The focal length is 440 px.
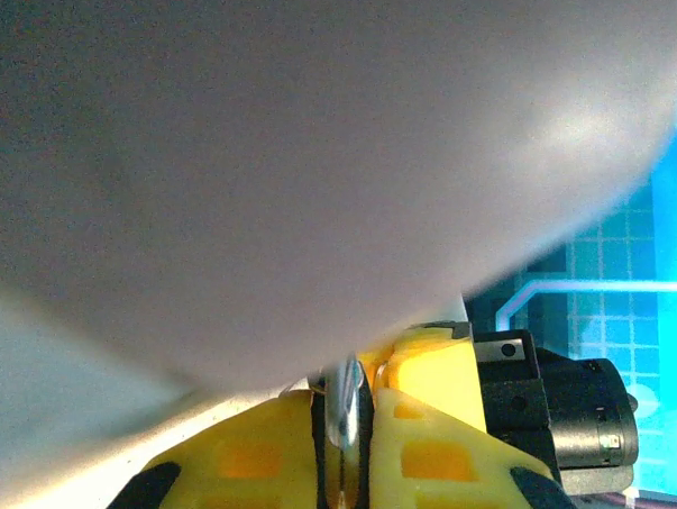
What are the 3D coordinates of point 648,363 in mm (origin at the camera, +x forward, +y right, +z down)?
(578, 412, 145)

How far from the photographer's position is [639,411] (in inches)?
22.73

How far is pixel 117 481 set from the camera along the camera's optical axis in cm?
17.2

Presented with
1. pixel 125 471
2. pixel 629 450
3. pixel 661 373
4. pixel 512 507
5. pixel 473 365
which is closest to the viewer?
pixel 512 507

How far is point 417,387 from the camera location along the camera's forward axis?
120mm

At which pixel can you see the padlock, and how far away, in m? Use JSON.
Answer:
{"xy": [345, 425], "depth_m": 0.071}

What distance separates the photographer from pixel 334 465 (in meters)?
0.071

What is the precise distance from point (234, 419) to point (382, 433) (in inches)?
1.00

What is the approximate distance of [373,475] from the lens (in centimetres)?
6.0

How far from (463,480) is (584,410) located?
0.664 ft

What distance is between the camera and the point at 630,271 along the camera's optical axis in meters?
0.589

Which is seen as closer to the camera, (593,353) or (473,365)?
(473,365)

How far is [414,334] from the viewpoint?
0.496 ft

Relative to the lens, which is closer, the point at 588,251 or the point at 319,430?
the point at 319,430

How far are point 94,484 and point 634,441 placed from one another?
0.245 metres

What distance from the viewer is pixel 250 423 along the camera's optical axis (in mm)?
74

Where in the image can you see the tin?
(316,152)

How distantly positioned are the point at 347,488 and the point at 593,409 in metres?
0.207

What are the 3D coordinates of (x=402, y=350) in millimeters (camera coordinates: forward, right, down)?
(130, 19, 28)
